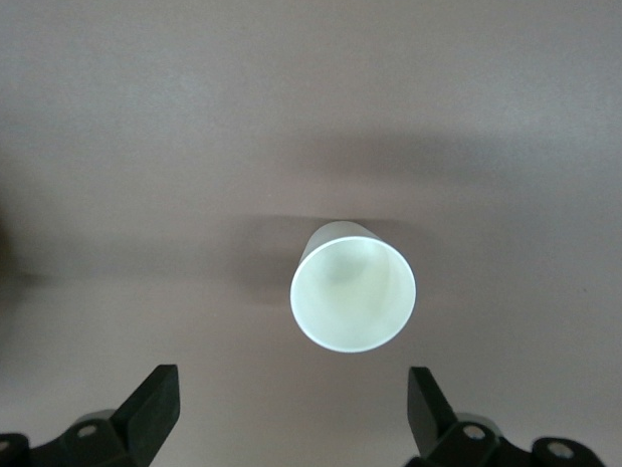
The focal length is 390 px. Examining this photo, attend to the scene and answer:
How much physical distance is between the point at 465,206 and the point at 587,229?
0.358 feet

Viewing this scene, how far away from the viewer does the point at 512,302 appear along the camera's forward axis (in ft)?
1.10

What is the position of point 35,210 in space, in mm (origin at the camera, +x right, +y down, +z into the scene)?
(-210, -18, 299)

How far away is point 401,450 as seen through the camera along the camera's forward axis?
0.38m

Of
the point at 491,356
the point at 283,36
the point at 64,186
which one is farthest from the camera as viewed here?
the point at 491,356

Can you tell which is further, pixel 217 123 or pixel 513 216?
pixel 513 216

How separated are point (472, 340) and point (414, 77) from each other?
0.23 metres

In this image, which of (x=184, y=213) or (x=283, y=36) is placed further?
(x=184, y=213)

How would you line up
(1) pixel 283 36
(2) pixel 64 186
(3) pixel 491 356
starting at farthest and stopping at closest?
1. (3) pixel 491 356
2. (2) pixel 64 186
3. (1) pixel 283 36

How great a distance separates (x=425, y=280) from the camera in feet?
1.07

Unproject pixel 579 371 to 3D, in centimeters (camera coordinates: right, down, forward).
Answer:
(25.3, 13.0, 35.7)

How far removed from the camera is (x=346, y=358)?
1.131ft

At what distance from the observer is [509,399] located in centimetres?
36.3

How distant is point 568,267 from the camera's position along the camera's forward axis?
328mm

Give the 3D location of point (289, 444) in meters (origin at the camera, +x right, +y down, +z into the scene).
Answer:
(-0.020, 0.202, 0.367)

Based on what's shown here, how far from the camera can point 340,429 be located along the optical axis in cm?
36.5

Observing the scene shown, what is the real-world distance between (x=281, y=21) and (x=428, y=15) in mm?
103

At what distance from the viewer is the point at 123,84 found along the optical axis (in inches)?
10.92

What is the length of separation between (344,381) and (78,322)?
0.766 feet

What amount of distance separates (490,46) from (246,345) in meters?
0.30

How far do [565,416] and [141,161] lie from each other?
449 mm

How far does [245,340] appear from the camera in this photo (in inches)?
13.23

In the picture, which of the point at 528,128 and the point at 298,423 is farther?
the point at 298,423
